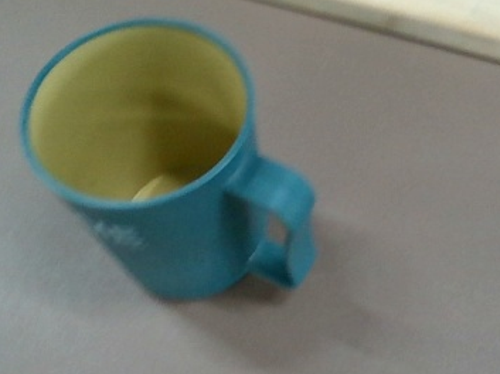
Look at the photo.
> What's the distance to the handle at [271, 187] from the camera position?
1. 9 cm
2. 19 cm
2. 19 cm
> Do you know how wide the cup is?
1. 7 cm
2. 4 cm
1. 7 cm
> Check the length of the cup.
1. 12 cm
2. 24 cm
1. 12 cm
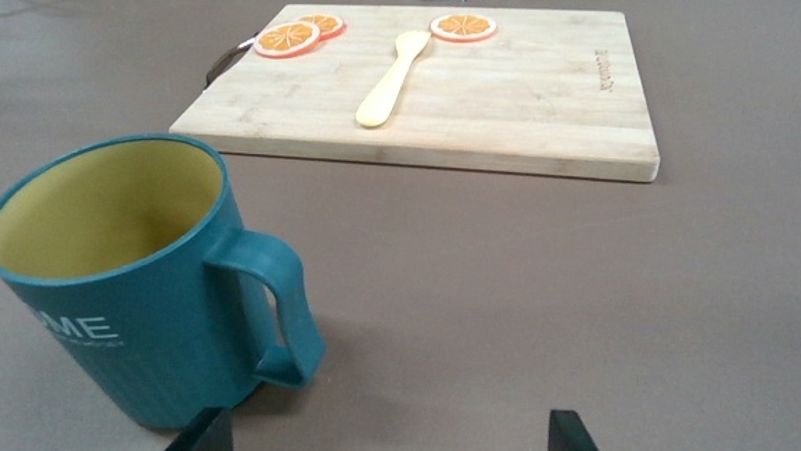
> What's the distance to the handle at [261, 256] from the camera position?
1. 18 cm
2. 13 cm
1. 18 cm
